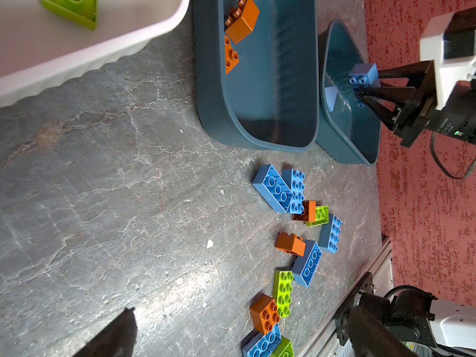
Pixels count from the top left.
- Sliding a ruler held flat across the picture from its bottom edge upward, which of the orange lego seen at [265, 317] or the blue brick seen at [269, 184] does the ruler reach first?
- the orange lego
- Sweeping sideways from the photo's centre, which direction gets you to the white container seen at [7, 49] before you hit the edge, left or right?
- left
